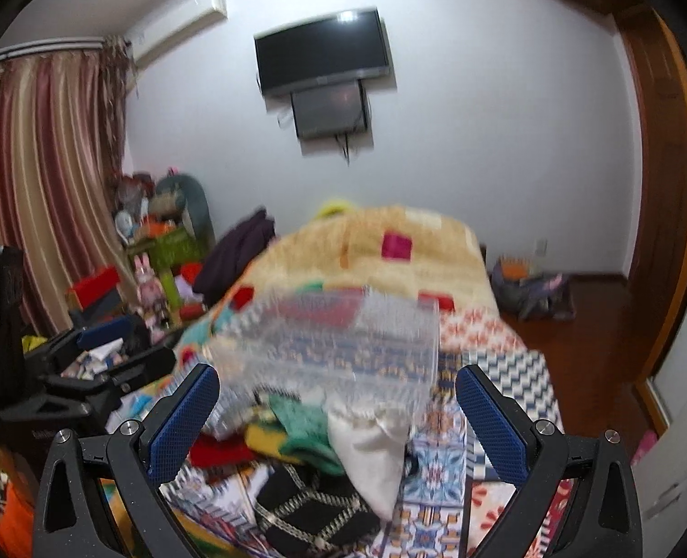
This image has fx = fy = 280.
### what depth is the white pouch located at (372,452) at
Depth: 18.3 cm.

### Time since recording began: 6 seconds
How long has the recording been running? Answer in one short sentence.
The recording has been running for 6 seconds.

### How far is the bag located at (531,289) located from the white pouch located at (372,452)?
Just about 134.7 cm.

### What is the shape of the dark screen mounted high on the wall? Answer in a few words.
Rectangular

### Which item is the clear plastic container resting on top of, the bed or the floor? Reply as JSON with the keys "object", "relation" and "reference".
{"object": "clear plastic container", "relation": "on", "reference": "bed"}

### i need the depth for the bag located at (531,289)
That's 117.1 cm.

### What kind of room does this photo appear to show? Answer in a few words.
A bedroom

